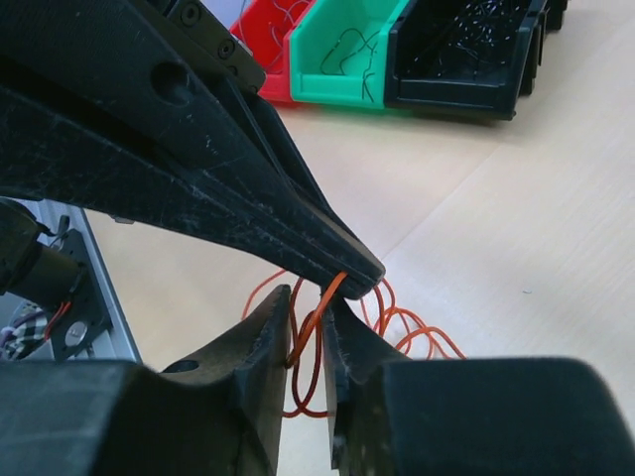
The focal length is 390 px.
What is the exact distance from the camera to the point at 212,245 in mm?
415

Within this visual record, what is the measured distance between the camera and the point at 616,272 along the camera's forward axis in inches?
9.79

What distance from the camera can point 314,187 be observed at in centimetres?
13.3

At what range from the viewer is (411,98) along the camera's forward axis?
36.4cm

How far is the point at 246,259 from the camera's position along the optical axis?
0.386 meters

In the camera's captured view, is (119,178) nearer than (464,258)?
Yes

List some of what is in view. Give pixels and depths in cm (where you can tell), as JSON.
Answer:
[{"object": "red bin", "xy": [266, 51], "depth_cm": 53.3}, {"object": "orange cable", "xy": [396, 310]}, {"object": "green bin", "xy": [342, 91], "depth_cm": 40.6}, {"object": "black bin", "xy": [456, 94], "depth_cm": 33.7}]

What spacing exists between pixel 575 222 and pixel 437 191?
4.17 inches

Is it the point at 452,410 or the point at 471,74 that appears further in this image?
the point at 471,74

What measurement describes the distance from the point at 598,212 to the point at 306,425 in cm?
25.5

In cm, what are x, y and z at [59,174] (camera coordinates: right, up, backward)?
(-5.1, 1.3, -7.6)

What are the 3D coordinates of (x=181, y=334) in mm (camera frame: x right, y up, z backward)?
(-130, -89, -368)

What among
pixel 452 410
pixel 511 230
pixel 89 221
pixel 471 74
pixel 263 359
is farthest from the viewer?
pixel 89 221

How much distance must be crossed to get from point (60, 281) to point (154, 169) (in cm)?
44.6

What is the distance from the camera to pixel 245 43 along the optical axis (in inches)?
20.02

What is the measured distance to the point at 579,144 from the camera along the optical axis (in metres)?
0.306

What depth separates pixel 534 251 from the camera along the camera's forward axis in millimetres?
277

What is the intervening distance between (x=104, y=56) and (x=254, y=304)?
29.7 centimetres
